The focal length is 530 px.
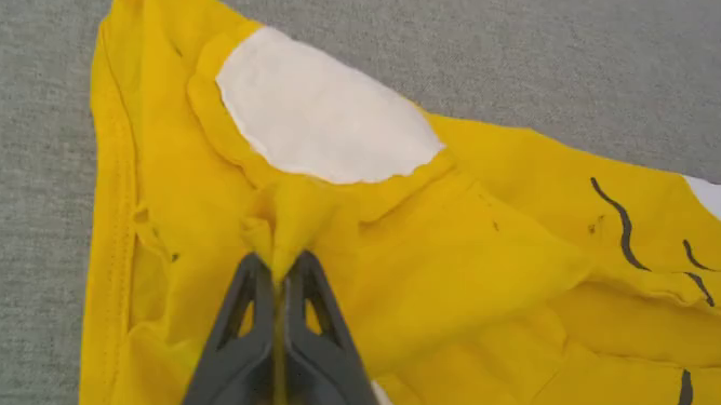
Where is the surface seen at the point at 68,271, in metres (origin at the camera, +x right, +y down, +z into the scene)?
(-0.082, 0.020, 0.142)

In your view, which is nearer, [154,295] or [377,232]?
[154,295]

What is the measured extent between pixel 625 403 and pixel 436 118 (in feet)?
0.425

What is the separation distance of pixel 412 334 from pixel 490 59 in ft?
0.509

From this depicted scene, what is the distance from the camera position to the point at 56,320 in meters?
0.137

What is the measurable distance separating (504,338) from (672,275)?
0.321ft

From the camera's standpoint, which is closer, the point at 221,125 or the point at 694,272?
the point at 221,125

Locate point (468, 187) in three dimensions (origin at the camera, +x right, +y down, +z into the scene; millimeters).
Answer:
(36, -5, 183)

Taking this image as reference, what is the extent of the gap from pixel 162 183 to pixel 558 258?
0.122 m

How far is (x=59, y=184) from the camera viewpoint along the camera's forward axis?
148 mm

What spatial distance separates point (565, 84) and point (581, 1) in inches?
3.36

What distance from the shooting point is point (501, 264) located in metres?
0.167

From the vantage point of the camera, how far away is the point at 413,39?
0.782 ft

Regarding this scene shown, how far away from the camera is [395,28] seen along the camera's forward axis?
237mm

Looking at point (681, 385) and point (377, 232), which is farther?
point (681, 385)

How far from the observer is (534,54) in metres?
0.274

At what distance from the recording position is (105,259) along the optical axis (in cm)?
13.9

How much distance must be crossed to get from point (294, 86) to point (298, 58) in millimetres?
11

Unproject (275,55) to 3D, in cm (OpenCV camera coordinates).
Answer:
(-2.7, -4.7, 16.9)

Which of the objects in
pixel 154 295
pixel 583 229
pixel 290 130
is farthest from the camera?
pixel 583 229

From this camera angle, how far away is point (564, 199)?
0.229 m

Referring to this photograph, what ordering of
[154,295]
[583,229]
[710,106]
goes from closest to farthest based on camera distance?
[154,295] < [583,229] < [710,106]

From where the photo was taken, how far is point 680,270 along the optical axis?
246 millimetres
